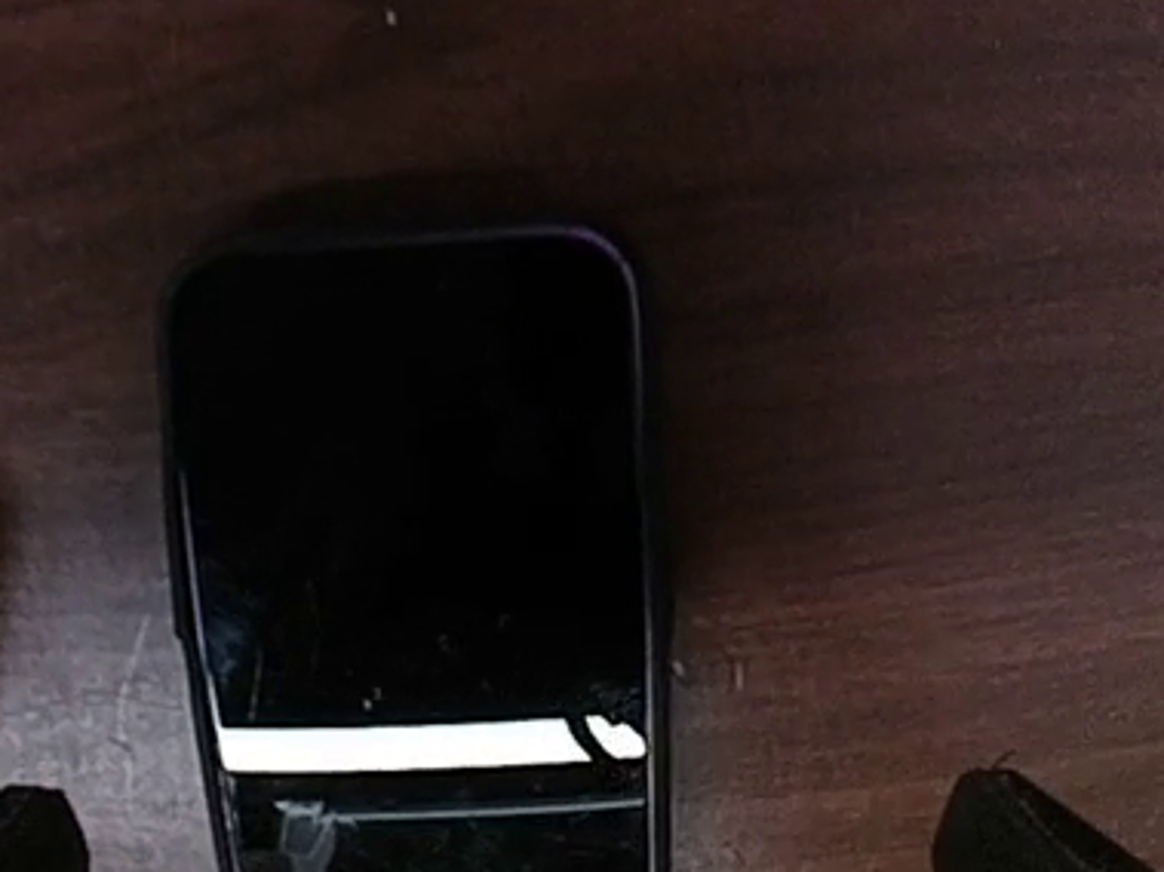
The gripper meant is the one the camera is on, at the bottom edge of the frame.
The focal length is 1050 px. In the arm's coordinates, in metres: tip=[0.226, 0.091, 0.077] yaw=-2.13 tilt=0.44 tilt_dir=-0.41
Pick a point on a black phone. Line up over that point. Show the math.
Black phone: at (422, 606)
Going straight down, the gripper lands at: (538, 671)
Gap right in the picture: about -0.017 m
Gap up in the picture: about 0.010 m
Picture right, in the arm's axes = (cos(yaw), sin(yaw)) = (cos(-2.13), sin(-2.13)) = (-0.531, -0.848)
Picture up, in the arm's axes = (-sin(yaw), cos(yaw)) = (0.848, -0.531)
Move = gap right * picture right + gap up * picture up = -0.017 * (-0.531, -0.848) + 0.010 * (0.848, -0.531) = (0.018, 0.009) m
Goal = tip + move = (0.226, 0.091) + (0.018, 0.009) = (0.244, 0.100) m
Distance to move = sqrt(0.018^2 + 0.009^2) = 0.02012 m
Lined up already (within 0.02 m)? 0.02012 >= 0.02, so no
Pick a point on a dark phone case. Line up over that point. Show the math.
Dark phone case: at (256, 244)
Going straight down, the gripper lands at: (538, 671)
Gap right in the picture: about -0.041 m
Gap up in the picture: about 0.065 m
Picture right, in the arm's axes = (cos(yaw), sin(yaw)) = (cos(-2.13), sin(-2.13)) = (-0.531, -0.848)
Picture up, in the arm's axes = (-sin(yaw), cos(yaw)) = (0.848, -0.531)
Move = gap right * picture right + gap up * picture up = -0.041 * (-0.531, -0.848) + 0.065 * (0.848, -0.531) = (0.077, 0.000) m
Goal = tip + move = (0.226, 0.091) + (0.077, 0.000) = (0.303, 0.091) m
Distance to move = sqrt(0.077^2 + 0.000^2) = 0.077 m
Lined up already (within 0.02 m)? 0.077 >= 0.02, so no
